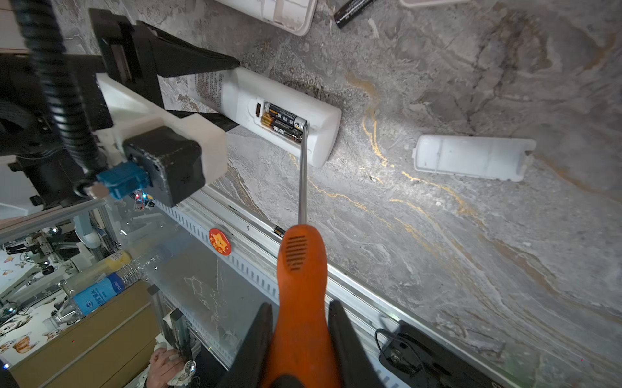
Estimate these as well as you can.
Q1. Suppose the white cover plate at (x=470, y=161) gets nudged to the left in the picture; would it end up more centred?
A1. yes

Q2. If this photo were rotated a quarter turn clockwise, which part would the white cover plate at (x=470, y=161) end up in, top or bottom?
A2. bottom

